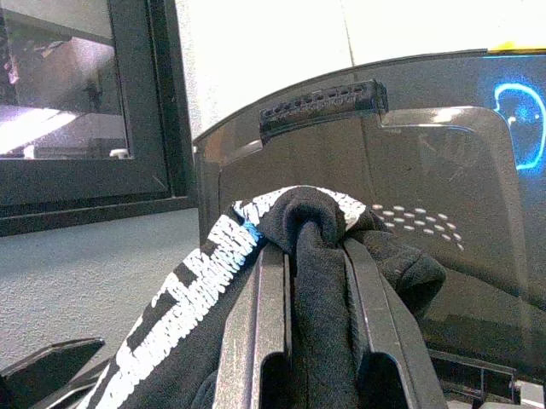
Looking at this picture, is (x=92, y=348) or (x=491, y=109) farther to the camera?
(x=491, y=109)

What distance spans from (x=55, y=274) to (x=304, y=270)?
54.3 cm

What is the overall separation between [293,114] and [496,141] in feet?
0.693

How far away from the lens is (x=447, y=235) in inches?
12.29

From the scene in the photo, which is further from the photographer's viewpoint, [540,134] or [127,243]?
[127,243]

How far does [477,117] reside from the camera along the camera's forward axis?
28.4cm

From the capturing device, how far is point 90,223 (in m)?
0.538

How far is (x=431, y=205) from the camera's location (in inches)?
12.54

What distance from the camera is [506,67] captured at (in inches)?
10.58

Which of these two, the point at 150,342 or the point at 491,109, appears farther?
the point at 491,109

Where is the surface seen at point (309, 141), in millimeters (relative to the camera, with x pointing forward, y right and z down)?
(397, 41, -67)

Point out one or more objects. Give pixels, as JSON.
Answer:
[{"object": "dark window", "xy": [78, 112]}]

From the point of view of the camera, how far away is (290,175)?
41.6 centimetres

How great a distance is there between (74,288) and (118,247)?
0.089 metres

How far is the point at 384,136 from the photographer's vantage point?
0.340m

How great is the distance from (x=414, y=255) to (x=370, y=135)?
26.6cm

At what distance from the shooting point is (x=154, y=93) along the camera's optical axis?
68.8 centimetres

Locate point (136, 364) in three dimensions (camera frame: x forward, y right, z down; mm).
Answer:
(109, -44, 53)
